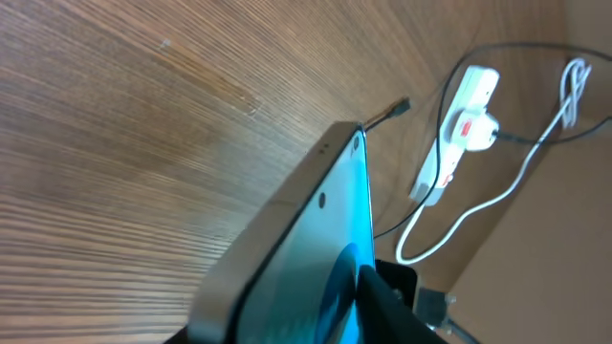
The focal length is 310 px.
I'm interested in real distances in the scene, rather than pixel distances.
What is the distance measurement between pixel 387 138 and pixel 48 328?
14.76 inches

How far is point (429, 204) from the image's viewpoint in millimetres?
472

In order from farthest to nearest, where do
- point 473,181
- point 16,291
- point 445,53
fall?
point 473,181
point 445,53
point 16,291

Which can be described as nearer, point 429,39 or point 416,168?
point 429,39

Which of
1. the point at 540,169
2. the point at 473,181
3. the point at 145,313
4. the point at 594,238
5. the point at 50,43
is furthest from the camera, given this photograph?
the point at 540,169

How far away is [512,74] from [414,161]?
0.23 metres

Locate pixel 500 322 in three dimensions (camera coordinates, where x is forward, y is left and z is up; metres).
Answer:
(0.719, -0.454, -0.351)

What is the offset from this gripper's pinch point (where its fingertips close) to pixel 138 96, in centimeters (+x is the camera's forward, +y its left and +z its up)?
(11.5, 11.4, 8.6)

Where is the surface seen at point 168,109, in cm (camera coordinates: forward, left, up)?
(22.5, 10.0, 4.6)

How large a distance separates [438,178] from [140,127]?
383 millimetres

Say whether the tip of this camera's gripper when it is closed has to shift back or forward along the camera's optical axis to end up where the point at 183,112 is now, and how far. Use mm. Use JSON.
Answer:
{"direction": "forward", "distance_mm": 137}

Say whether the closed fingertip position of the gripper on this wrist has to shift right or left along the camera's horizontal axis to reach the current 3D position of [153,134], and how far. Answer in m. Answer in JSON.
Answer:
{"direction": "left", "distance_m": 0.111}

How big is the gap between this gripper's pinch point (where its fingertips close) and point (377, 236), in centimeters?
38.8

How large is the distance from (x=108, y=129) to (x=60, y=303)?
149 millimetres

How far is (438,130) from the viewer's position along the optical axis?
41.9 cm

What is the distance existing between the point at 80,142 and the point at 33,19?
0.239 feet

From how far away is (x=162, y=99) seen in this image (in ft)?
0.72

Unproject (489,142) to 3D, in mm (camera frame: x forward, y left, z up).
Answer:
(411, -243, 40)

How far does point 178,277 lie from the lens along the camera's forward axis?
0.29 meters

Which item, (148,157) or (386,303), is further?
(148,157)

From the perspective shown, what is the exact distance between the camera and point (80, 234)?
0.747 feet

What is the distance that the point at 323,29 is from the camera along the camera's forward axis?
26.8cm

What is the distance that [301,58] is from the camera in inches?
10.57

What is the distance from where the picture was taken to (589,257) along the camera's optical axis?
65.0 centimetres

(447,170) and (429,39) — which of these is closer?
(429,39)

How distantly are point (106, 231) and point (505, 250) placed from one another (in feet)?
2.75

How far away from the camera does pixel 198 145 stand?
250 mm
